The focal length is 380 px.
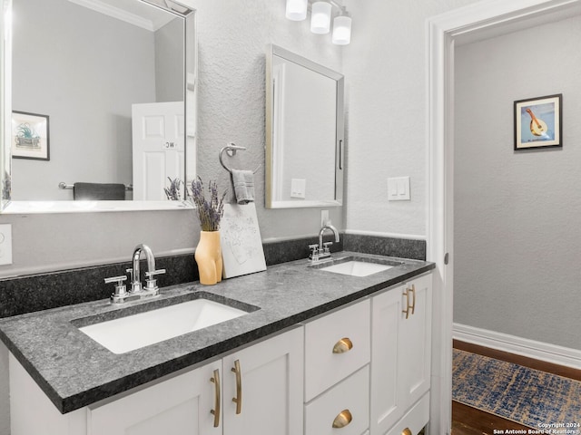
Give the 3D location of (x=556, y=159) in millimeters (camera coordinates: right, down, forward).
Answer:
(1813, -394, 2584)

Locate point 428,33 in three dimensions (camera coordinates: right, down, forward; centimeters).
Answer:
(68, -91, 186)

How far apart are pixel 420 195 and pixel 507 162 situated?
1.31 metres

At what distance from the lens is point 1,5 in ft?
3.39

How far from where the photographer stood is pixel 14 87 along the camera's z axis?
105cm

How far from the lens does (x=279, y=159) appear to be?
1.82 metres

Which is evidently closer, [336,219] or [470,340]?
[336,219]

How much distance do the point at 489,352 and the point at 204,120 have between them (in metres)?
2.64

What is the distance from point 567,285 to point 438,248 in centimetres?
140

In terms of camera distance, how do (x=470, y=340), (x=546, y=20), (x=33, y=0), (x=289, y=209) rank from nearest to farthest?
(x=33, y=0), (x=289, y=209), (x=546, y=20), (x=470, y=340)

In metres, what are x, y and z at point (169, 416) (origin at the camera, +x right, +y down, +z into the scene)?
(-0.25, 0.41, 0.77)

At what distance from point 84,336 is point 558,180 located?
2.92 m

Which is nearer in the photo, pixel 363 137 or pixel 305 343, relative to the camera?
pixel 305 343

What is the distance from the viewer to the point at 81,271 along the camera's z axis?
1143 millimetres

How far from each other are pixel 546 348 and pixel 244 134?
2581 mm

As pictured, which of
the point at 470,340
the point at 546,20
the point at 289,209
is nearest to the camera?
the point at 289,209

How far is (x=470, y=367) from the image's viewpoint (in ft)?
8.37

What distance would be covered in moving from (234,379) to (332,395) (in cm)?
45

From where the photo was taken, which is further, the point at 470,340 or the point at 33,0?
the point at 470,340

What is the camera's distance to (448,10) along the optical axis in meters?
1.82

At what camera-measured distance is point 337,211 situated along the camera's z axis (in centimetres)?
219

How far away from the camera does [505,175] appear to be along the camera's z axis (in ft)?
9.22

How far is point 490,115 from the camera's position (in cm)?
286
